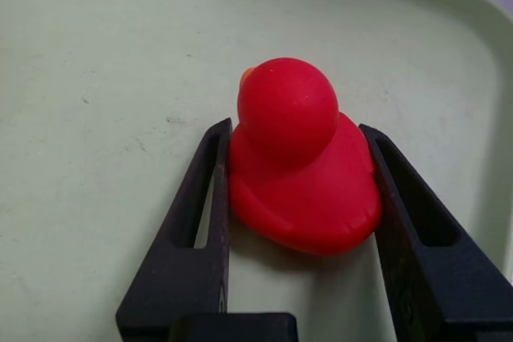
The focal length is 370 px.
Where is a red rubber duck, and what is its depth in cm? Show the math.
Pixel: (302, 168)
Edge pixels: (277, 58), (315, 255)
Span in the image = sqrt((315 - 277)^2 + (255 - 58)^2) = 201 px
True span ≈ 5.7 cm
Depth = focal length * true span / span in the image = 370 * 5.7 / 201 = 10.5 cm
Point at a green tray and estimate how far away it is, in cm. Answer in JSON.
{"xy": [43, 110], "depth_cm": 12.8}
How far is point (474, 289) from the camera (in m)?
0.075
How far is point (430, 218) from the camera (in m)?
0.097
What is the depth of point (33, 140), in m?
0.123
